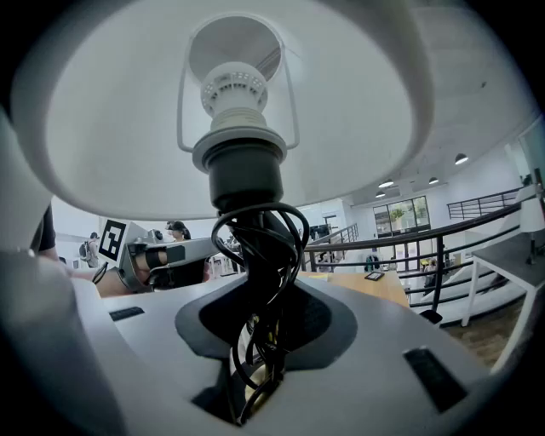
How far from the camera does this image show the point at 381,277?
2.581 ft

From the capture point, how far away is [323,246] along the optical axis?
4.509 ft

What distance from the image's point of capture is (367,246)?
3.489 feet
